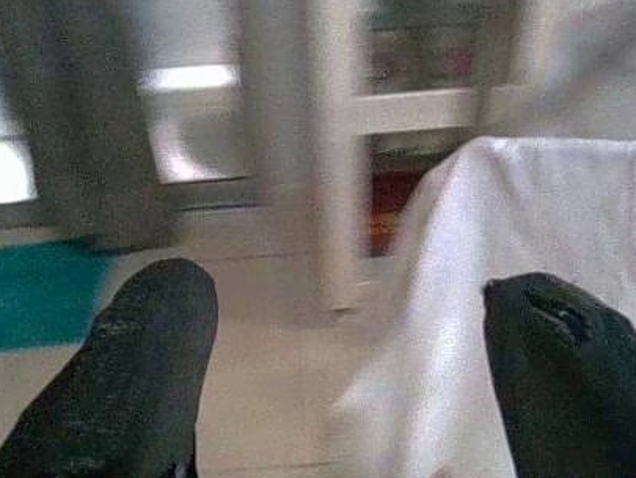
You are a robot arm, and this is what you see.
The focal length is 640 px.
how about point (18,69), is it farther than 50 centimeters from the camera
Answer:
yes
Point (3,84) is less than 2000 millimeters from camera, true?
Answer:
yes
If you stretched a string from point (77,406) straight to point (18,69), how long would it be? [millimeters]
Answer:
Close to 1100 millimeters.
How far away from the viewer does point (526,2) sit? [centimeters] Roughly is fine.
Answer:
Looks like 86 centimeters.
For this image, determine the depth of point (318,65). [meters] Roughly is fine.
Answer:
Looks like 0.87 meters.
